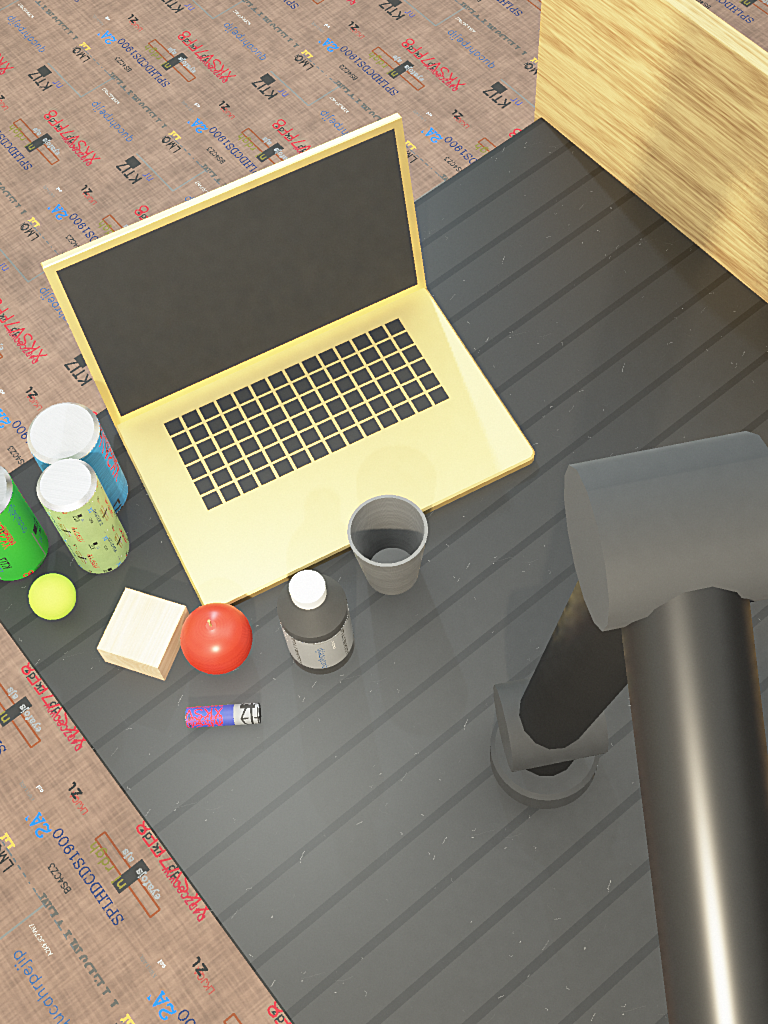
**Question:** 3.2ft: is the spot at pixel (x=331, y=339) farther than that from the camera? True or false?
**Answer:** True.

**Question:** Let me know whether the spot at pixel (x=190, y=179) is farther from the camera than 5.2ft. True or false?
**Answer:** True.

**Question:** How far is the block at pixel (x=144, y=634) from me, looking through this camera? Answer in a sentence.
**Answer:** Seen from the camera, the block at pixel (x=144, y=634) lies at a depth of 3.9ft.

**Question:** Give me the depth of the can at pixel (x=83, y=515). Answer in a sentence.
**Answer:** The distance between the camera and the can at pixel (x=83, y=515) comes out to 3.8ft.

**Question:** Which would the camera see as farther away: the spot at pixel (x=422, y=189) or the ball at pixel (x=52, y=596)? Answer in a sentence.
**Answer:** Between the spot at pixel (x=422, y=189) and the ball at pixel (x=52, y=596), the greater distance from the camera belongs to the spot at pixel (x=422, y=189).

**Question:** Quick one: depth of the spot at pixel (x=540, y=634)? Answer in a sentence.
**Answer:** In this image, the depth of the spot at pixel (x=540, y=634) is roughly 3.9ft.

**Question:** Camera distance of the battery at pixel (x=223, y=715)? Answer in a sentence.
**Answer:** Relative to the camera, the battery at pixel (x=223, y=715) sits at a depth of 3.8ft.

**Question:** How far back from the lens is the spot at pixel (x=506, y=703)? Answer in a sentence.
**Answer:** The camera is separated from the spot at pixel (x=506, y=703) by 3.4ft.

